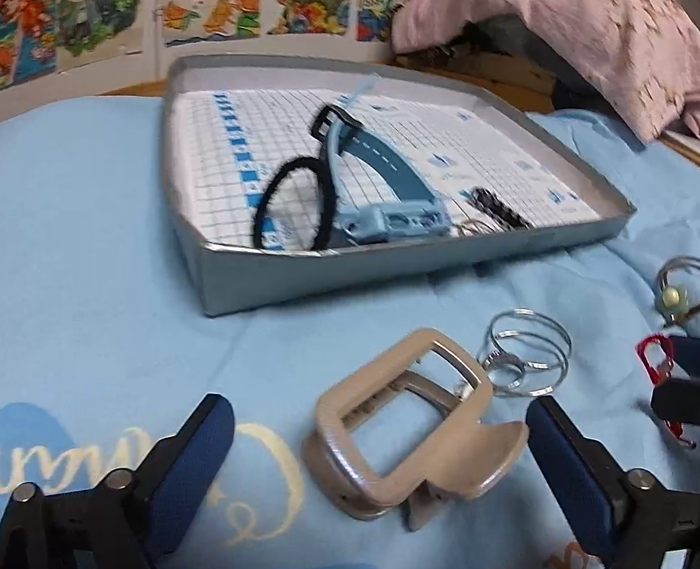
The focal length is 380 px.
**Give me the range from the camera to the point at (143, 181). (in centimetres)**
17.9

**The point at (117, 186) — depth? (in centimetres)**
16.8

**What is the depth value of the point at (395, 213)? (in centimetres)**
14.9

**Check: the point at (611, 402) nearer than 9 cm to camera? (Y/N)**
N.

